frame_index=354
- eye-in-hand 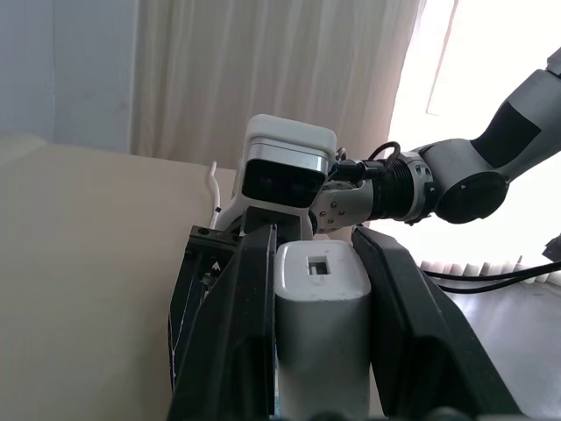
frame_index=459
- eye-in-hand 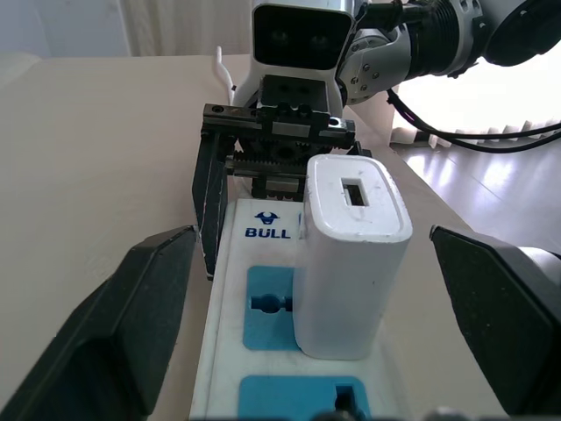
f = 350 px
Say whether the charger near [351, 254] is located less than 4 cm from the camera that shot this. No
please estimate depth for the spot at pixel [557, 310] 6.0 cm
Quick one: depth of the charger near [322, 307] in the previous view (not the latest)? 7.2 cm
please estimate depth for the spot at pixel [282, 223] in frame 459 15.6 cm
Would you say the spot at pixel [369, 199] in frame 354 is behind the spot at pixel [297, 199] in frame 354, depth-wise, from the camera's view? Yes
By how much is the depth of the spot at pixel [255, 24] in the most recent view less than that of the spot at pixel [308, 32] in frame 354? 106.4 cm
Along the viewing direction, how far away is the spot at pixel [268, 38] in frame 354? 119.6 cm
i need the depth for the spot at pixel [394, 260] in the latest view 8.6 cm
